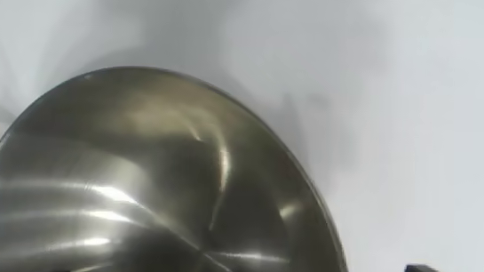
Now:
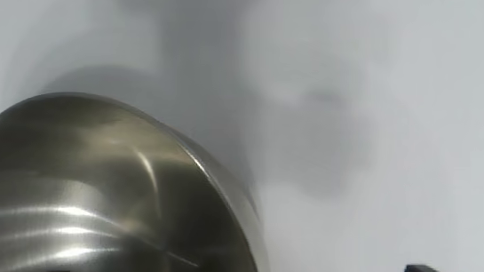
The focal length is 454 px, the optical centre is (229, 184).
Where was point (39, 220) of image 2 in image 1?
[73, 199]
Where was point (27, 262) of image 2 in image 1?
[53, 246]
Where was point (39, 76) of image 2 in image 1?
[88, 50]
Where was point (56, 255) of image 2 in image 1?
[83, 242]
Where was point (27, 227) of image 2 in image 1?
[59, 204]
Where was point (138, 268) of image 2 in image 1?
[168, 266]
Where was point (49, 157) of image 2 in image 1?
[101, 135]
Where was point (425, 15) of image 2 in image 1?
out of view
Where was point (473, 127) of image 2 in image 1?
out of view
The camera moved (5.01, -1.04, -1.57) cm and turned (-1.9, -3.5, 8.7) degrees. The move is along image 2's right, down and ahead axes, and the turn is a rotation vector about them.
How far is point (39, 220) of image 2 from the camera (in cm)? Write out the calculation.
Same point in image 1: (73, 199)
Lens distortion: small
Without the rotation = (73, 199) rotated by (1.9, 3.5, -8.7) degrees = (106, 205)
Parallax in x = 106 − 39 = 67 px
Pixels from centre = 106 − 229 = -123 px
Depth = (focal length × move right − pixels from centre × move ahead) ÷ parallax = (454 × 5.01 − (-123) × (-1.57)) ÷ 67 = (2274.54 − 193.11) ÷ 67 = 2081.43 ÷ 67 = 31.1 cm
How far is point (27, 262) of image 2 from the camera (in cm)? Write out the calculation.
Same point in image 1: (53, 246)
Lens distortion: small
Without the rotation = (53, 246) rotated by (1.9, 3.5, -8.7) degrees = (95, 253)
Parallax in x = 95 − 27 = 68 px
Pixels from centre = 95 − 229 = -134 px
Depth = (focal length × move right − pixels from centre × move ahead) ÷ parallax = (454 × 5.01 − (-134) × (-1.57)) ÷ 68 = (2274.54 − 210.38) ÷ 68 = 2064.16 ÷ 68 = 30.4 cm
